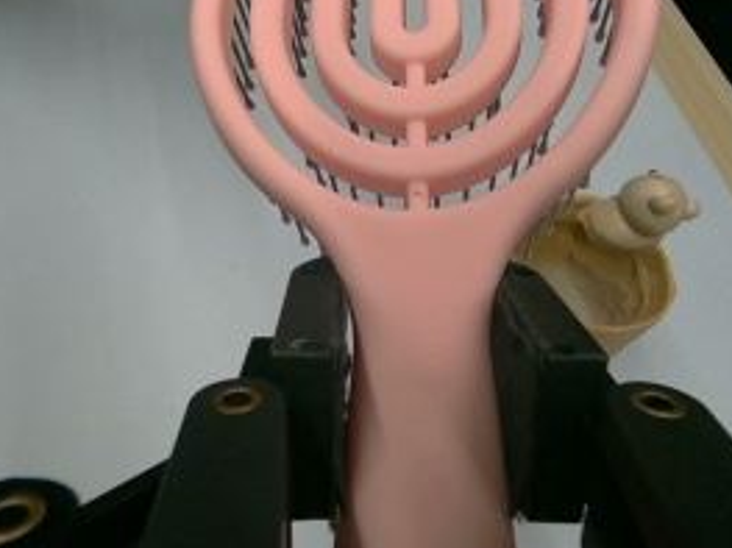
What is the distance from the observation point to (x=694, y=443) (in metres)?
0.062

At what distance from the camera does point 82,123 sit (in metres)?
0.312

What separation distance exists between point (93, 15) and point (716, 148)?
1.434 feet

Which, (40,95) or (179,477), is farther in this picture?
(40,95)

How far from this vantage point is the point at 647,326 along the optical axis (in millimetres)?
241

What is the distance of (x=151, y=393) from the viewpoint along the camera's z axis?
262 mm

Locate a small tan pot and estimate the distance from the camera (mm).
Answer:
(613,285), 289 mm

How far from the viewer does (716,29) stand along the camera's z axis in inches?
52.44

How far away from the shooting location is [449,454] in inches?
3.03

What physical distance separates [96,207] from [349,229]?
24.8 cm

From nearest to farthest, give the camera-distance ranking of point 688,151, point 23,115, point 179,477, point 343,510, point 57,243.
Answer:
point 179,477
point 343,510
point 57,243
point 23,115
point 688,151

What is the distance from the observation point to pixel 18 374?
252mm

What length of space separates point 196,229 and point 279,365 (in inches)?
9.59

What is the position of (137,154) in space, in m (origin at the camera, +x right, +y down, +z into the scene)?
(-0.120, -0.063, 0.312)

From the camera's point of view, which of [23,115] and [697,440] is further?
[23,115]

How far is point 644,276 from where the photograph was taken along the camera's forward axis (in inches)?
10.61

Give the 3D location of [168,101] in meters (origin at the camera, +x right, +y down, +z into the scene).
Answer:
(-0.110, -0.096, 0.331)
